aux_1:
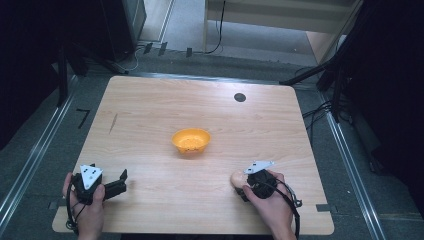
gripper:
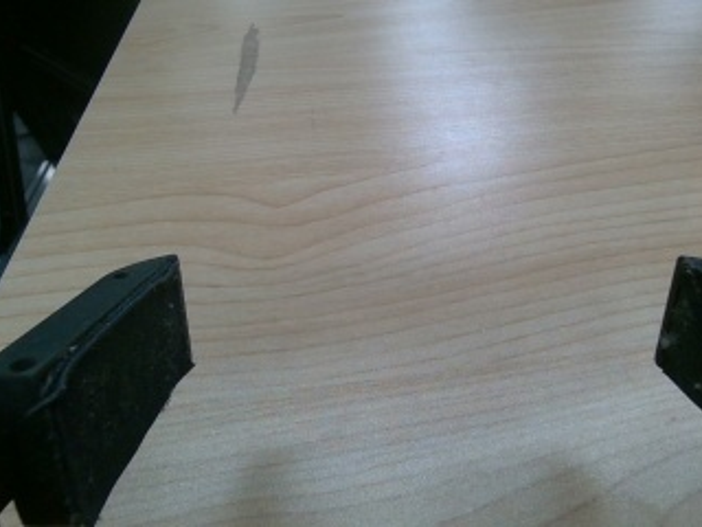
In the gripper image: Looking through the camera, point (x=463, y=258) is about 0.15 metres away.
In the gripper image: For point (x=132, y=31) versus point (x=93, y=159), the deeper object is point (x=132, y=31).
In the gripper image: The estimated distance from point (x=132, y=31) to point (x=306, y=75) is 0.13 metres.
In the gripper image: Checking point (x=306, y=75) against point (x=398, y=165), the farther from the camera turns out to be point (x=306, y=75).
